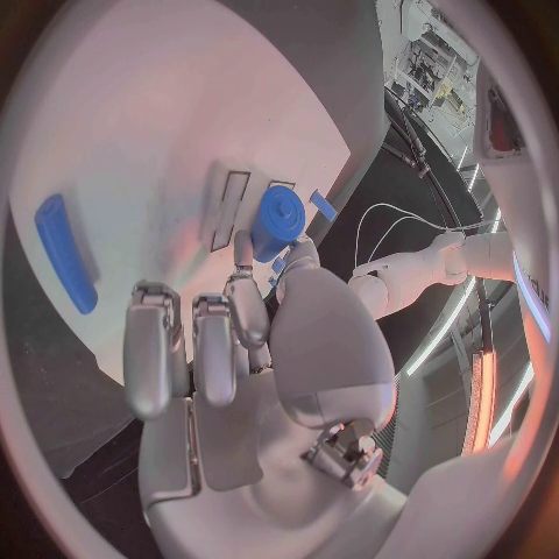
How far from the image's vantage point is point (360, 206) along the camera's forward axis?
23.06 inches

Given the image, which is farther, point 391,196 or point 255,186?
point 391,196

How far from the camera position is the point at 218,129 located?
0.222 feet

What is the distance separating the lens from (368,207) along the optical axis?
0.57 meters

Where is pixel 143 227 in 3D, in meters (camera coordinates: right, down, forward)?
(-0.072, -0.023, 0.067)

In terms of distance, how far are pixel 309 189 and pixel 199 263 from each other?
16.7 centimetres

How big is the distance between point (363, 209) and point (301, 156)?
582 millimetres

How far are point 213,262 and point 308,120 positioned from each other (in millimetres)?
141

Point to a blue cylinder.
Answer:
(278, 223)

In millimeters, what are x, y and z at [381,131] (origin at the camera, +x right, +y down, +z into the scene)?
(321, -356, 324)

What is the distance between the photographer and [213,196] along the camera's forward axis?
95 mm

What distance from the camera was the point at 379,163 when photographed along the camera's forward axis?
0.50m

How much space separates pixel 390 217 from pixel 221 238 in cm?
69.3

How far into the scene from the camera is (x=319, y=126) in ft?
0.43

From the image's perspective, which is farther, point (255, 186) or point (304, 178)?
point (304, 178)

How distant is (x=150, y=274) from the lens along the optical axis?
8.9 centimetres

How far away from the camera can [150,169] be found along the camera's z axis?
5.3 centimetres

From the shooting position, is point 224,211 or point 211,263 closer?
point 224,211
